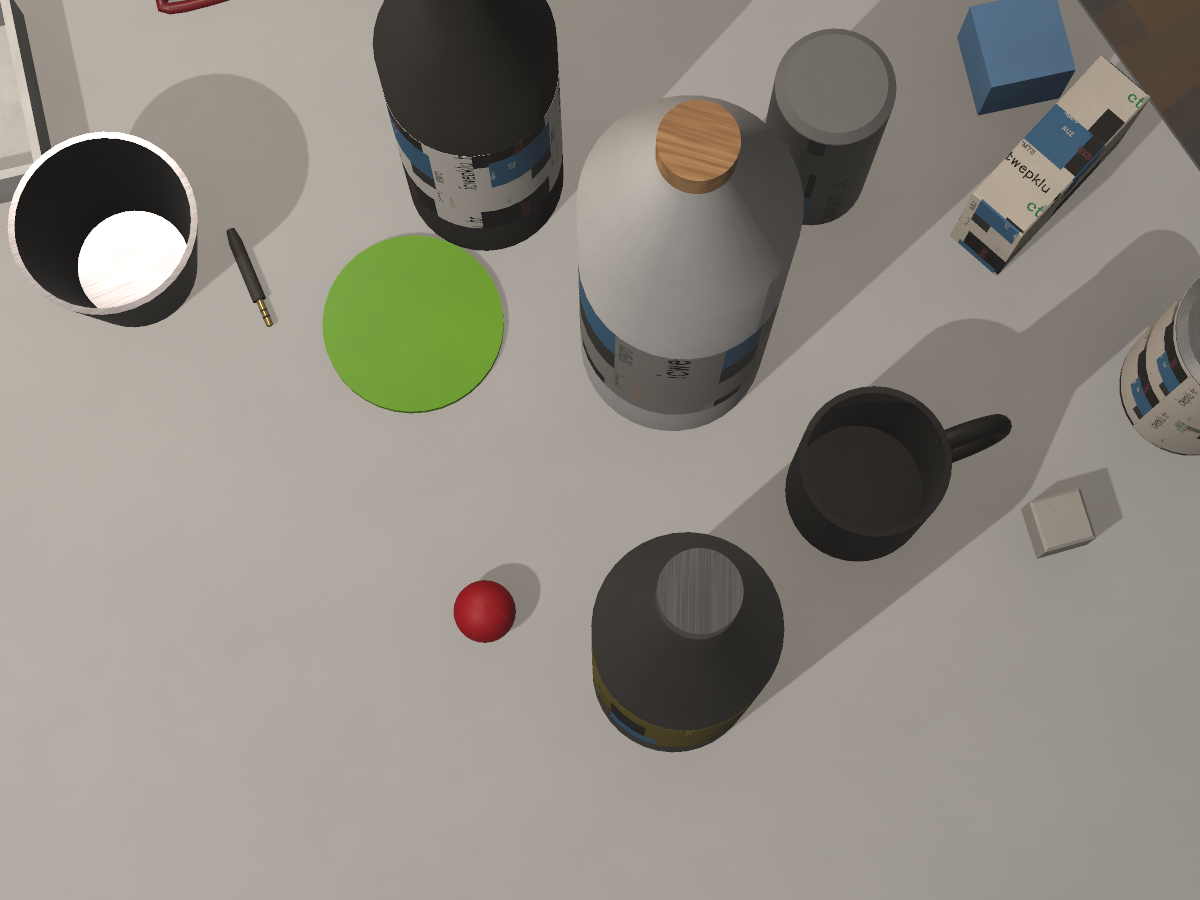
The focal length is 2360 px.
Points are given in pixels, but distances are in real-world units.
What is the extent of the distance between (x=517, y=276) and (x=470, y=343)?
0.135ft

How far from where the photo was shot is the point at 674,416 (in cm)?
109.8

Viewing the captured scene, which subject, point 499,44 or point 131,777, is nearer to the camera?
point 499,44

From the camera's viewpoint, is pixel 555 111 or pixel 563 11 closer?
pixel 555 111

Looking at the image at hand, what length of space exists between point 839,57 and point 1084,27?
0.202m

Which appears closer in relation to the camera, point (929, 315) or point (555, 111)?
point (555, 111)

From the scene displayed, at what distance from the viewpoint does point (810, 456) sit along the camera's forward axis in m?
1.126

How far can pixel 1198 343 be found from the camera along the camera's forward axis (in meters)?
1.016

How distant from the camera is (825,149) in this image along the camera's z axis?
3.382ft

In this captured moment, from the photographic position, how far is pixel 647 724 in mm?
965

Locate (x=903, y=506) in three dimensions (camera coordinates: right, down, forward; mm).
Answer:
(144, 27, 1122)

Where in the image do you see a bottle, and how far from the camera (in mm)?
(683,257), 880 mm

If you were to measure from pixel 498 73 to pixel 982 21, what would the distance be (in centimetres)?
29.3

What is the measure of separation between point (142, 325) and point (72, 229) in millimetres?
56

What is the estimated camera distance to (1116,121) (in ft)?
3.562

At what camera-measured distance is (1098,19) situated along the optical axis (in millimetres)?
2147

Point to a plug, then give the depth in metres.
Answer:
(248, 273), 1.140 metres

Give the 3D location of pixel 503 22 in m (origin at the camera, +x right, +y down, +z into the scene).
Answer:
(-0.038, -0.168, 0.930)

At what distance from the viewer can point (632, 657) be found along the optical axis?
0.900m
